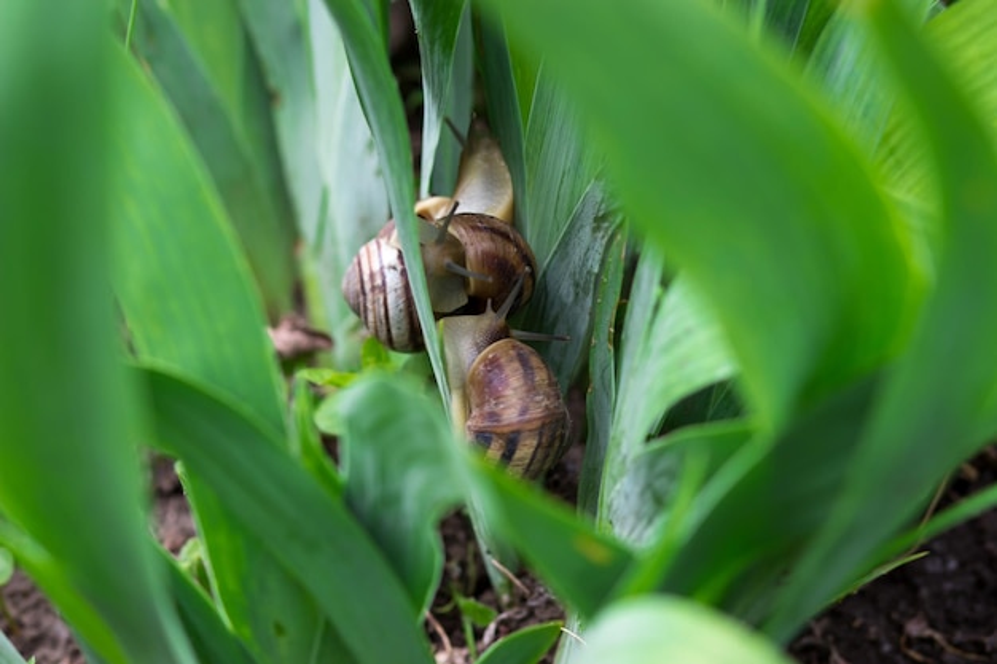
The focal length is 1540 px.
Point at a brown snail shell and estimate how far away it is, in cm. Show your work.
Position in the image: (504, 392)
Opposite edges: (465, 316), (542, 473)
Apparent span = sqrt((542 - 465)^2 + (473 - 316)^2) = 175 px
Physical span: about 4.5 cm
Depth = focal length * physical span / apparent span = 1540 * 4.5 / 175 = 39.6 cm
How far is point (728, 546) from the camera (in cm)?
26.8
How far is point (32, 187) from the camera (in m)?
0.216
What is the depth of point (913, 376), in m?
0.239
